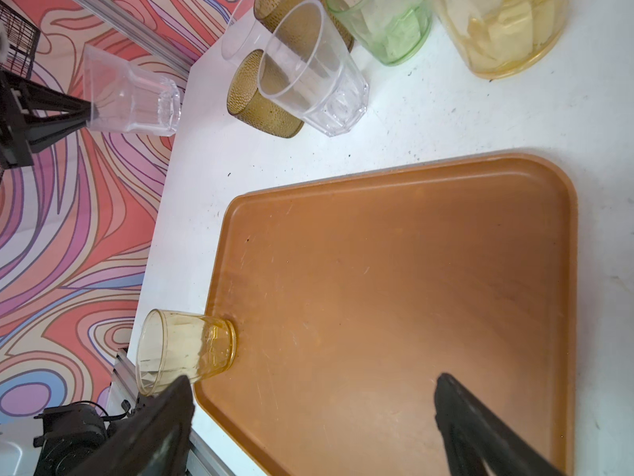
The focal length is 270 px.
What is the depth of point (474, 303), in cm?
17.6
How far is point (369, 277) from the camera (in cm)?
23.2
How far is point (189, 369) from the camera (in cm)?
28.6
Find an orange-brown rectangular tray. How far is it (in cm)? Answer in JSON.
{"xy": [389, 278], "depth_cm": 22.0}
